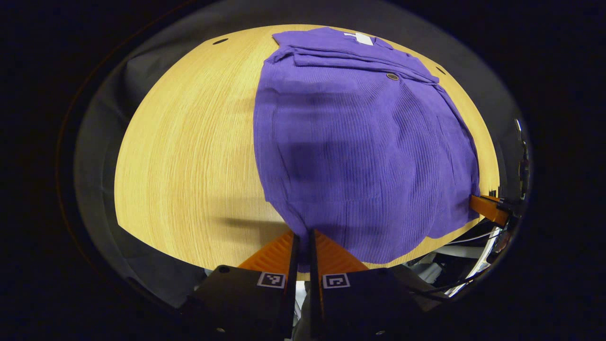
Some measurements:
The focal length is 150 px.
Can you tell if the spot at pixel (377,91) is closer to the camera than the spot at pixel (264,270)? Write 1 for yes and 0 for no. 0
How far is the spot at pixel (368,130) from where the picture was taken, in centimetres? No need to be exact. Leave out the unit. 15
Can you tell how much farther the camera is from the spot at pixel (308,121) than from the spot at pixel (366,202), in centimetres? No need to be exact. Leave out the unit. 2
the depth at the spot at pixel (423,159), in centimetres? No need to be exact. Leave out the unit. 14
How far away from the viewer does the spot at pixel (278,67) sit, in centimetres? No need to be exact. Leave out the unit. 18
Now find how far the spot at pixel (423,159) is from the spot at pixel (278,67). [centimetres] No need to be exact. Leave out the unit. 25
